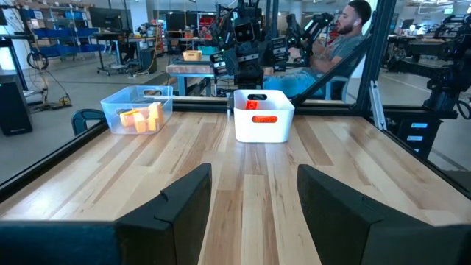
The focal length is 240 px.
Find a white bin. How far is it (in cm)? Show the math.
Location: (268, 132)
Endpoints: (235, 116), (292, 116)
Size in pixels = 292 - 235 = 57 px
True size ≈ 12.9 cm
Distance = focal length · true size / size in pixels = 240 · 12.9 / 57 = 54.3 cm
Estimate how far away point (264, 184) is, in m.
0.415
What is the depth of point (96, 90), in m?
3.831
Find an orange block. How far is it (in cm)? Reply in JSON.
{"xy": [252, 103], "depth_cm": 69.3}
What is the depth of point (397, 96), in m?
3.281
